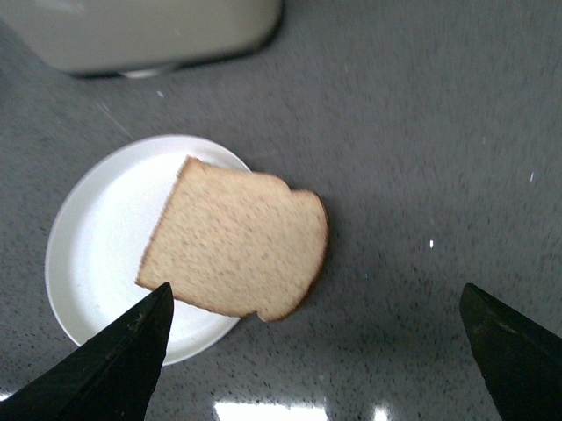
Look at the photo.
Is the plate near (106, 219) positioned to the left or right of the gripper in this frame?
left

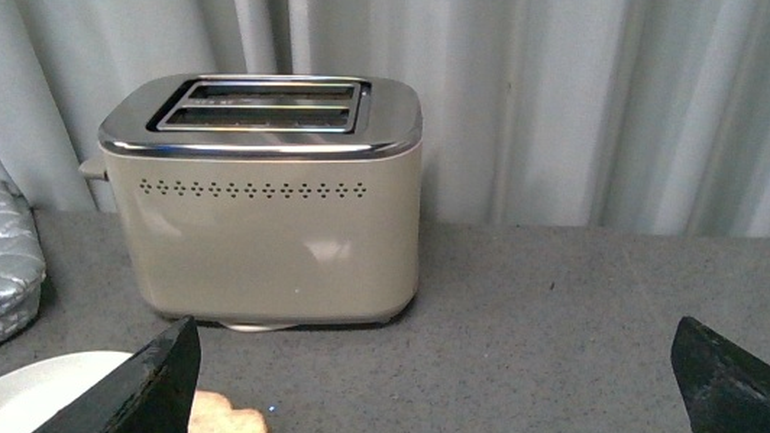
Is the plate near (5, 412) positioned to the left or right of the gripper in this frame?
left

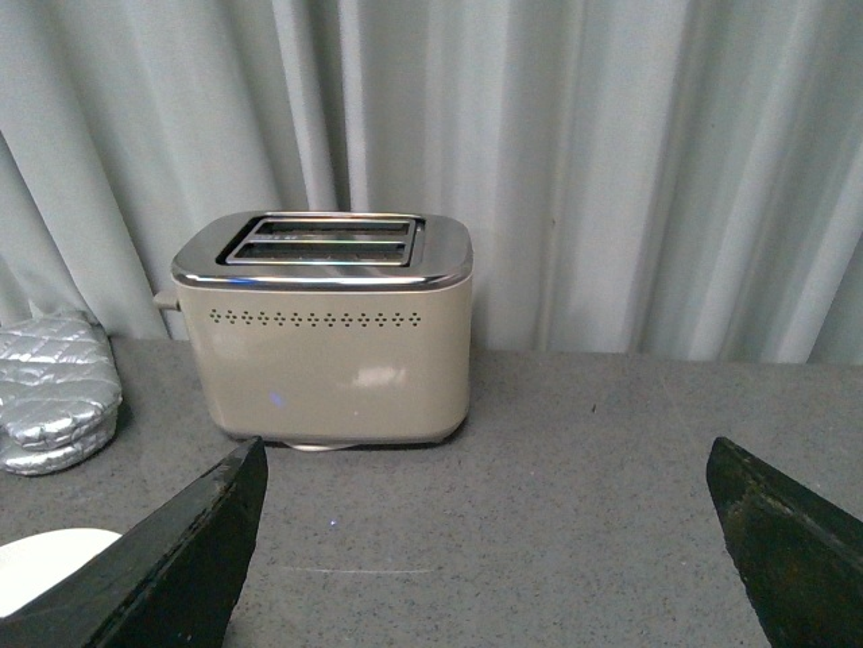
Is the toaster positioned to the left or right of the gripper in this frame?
left

